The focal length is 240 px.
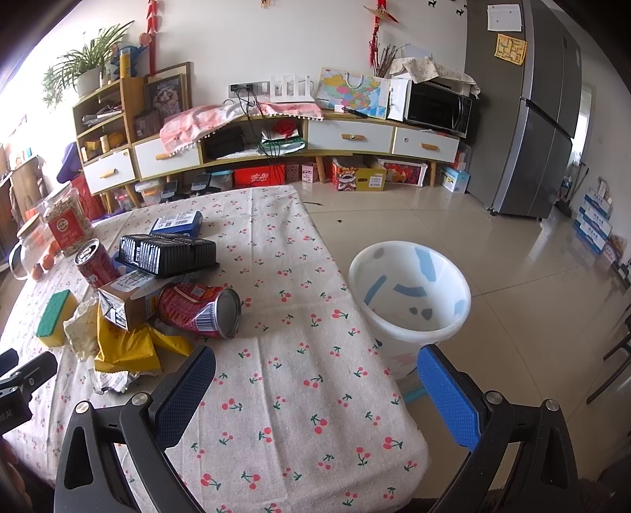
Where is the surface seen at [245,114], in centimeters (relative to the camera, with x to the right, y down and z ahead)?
(-34.3, -77.6, 92.9)

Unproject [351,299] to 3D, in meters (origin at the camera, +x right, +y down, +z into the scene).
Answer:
(0.041, 0.026, 0.290)

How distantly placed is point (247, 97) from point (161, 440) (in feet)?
4.51

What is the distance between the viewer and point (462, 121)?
3.404ft

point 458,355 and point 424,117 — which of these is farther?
point 424,117

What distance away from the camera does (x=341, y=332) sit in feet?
0.84

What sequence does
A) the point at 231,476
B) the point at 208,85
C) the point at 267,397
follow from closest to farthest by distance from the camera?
the point at 231,476
the point at 267,397
the point at 208,85

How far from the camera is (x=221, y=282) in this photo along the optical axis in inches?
11.64

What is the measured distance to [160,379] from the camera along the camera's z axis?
194 mm

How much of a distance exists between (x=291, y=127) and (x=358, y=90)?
478 mm

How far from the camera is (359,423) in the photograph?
18.3 cm

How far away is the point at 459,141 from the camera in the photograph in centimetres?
115.7

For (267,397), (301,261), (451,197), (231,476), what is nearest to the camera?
(231,476)

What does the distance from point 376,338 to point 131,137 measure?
1406 millimetres

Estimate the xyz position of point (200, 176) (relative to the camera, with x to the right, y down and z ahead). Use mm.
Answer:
(-605, -525, 1083)

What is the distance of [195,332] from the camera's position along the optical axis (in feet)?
0.70

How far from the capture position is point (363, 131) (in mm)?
1091

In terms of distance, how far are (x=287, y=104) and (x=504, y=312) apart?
1323 millimetres

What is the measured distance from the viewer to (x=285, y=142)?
1062mm

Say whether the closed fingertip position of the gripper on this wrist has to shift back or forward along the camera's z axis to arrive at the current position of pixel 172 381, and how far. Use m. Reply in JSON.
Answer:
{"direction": "back", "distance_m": 0.056}

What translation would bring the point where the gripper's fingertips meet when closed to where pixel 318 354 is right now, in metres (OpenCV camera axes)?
(0.000, 0.039, 0.104)

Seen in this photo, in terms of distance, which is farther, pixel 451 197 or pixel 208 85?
pixel 451 197

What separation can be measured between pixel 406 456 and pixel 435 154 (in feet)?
5.04

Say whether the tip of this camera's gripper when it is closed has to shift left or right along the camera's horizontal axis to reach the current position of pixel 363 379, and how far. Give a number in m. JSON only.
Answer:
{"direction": "right", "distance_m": 0.043}

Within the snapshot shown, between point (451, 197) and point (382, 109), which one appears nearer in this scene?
point (382, 109)

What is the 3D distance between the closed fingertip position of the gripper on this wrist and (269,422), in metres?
0.11

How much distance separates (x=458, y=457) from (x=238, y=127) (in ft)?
5.26
